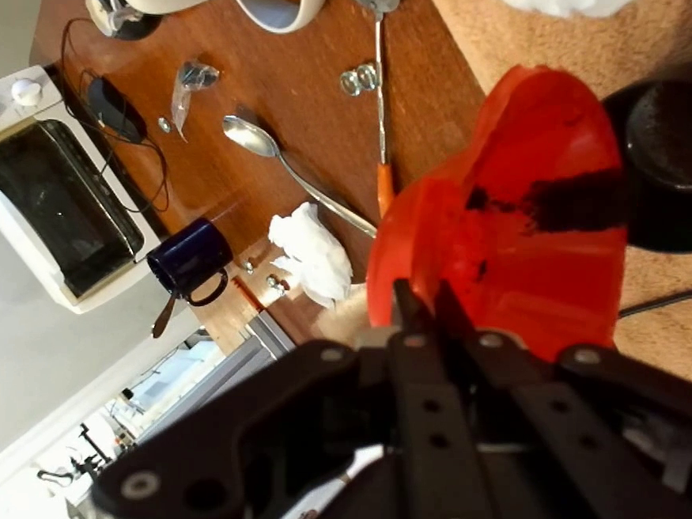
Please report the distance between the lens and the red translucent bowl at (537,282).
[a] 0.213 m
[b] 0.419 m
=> a
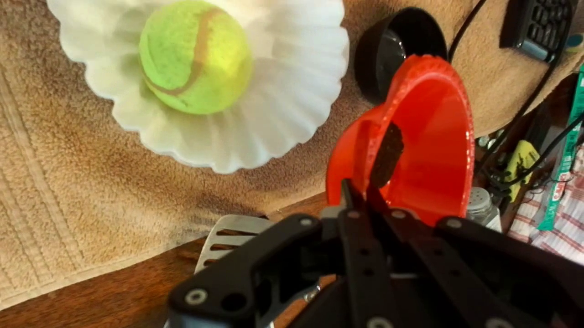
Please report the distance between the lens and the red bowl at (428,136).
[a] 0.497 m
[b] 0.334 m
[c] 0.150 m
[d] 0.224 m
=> d
